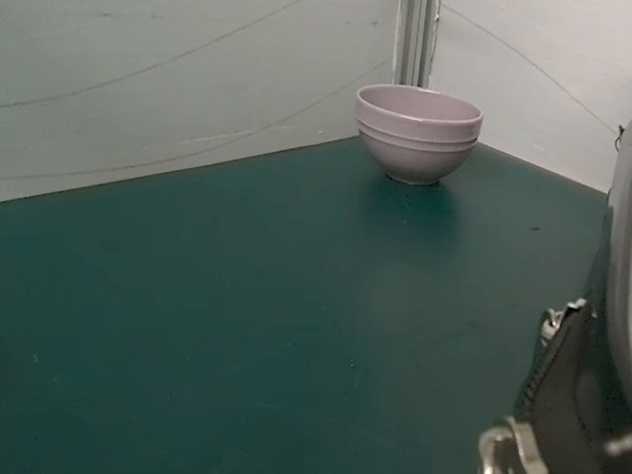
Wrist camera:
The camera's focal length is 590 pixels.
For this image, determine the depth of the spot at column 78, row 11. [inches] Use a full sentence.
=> From the viewpoint of this photo, the spot at column 78, row 11 is 18.6 inches away.
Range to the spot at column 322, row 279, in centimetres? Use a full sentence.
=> Seen from the camera, the spot at column 322, row 279 lies at a depth of 40.4 centimetres.
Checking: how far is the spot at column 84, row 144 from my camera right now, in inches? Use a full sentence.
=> Measured from the camera, the spot at column 84, row 144 is 19.9 inches away.
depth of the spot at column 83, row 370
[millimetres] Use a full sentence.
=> Relative to the camera, the spot at column 83, row 370 sits at a depth of 307 millimetres.
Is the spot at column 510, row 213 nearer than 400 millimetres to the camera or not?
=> No
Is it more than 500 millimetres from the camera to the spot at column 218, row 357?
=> No
